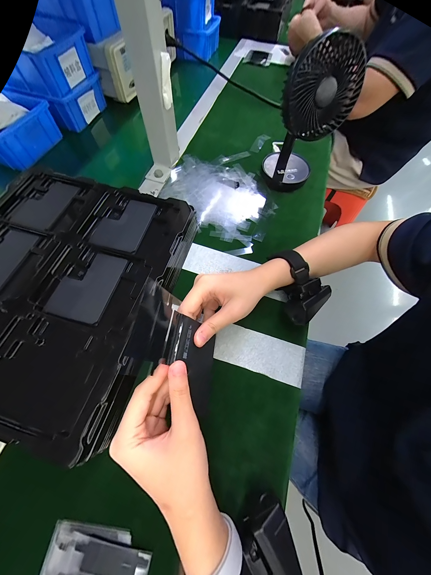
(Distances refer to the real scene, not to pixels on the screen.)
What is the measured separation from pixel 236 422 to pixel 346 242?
280 millimetres

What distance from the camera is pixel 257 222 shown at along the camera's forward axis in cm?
36.1

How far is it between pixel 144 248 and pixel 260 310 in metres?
0.184

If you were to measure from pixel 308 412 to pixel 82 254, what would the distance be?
0.502m

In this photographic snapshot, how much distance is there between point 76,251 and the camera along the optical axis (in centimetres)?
26.7

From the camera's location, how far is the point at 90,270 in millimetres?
261

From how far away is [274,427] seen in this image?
0.767ft

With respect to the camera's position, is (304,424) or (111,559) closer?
(111,559)

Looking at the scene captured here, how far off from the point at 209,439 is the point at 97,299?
0.680ft

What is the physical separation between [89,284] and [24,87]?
46.0 centimetres

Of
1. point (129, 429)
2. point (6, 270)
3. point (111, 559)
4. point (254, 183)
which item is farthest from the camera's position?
point (254, 183)

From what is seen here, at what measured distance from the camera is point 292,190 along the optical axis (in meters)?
0.394

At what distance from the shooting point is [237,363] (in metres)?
0.263

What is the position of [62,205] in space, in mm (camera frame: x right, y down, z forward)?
(-228, -122, 301)

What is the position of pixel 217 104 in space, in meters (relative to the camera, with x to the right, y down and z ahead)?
(0.005, -0.488, 0.539)

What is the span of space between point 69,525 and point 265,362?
255 mm

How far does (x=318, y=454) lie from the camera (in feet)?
1.241

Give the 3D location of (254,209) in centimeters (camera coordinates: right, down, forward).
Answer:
(7.0, -14.3, 37.0)

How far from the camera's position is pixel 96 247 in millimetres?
273

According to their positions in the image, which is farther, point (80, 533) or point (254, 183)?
point (254, 183)

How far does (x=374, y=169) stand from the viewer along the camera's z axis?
34.65 inches

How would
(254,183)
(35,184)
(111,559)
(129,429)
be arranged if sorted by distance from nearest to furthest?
(129,429)
(111,559)
(35,184)
(254,183)

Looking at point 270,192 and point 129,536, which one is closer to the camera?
point 129,536
